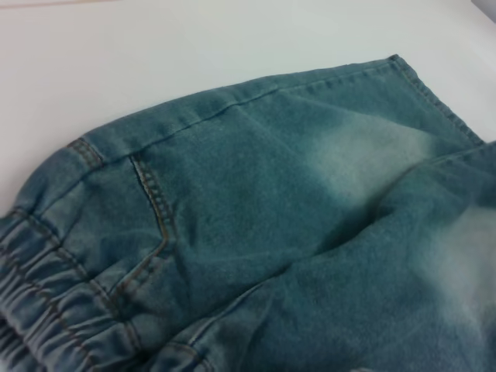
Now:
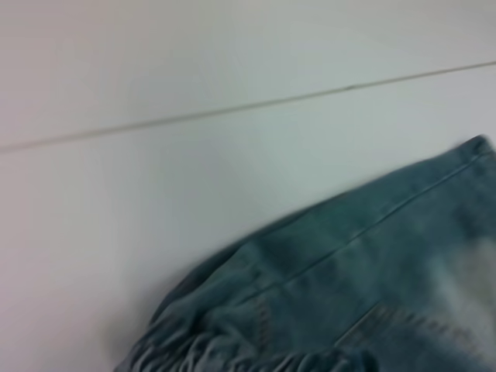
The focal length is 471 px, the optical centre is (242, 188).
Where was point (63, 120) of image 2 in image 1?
out of view
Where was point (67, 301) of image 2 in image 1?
out of view
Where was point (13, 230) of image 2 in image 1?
out of view
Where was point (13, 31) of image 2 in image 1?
out of view
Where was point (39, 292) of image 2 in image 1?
out of view
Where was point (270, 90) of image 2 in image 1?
out of view
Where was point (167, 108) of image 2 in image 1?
out of view
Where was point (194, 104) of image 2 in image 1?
out of view
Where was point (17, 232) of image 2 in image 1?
out of view
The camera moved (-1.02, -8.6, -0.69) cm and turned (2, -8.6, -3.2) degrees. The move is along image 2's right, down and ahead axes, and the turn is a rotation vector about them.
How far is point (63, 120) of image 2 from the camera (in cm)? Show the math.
In image 1: out of view, so can't triangulate
Depth ~ 37.5 cm
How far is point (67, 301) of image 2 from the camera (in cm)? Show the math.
In image 1: out of view, so can't triangulate
Depth ~ 29.8 cm
